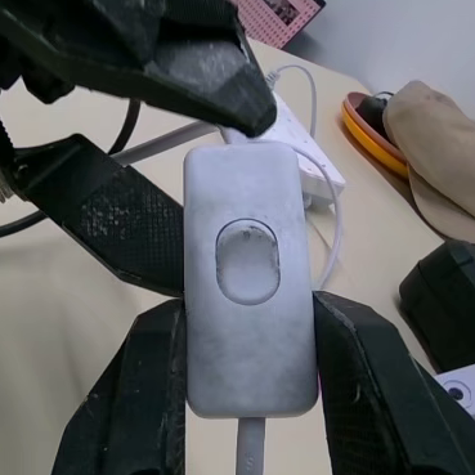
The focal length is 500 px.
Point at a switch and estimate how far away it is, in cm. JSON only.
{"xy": [243, 295], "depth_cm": 9.4}
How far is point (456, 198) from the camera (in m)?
0.522
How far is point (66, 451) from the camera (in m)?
0.062
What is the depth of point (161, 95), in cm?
7.6
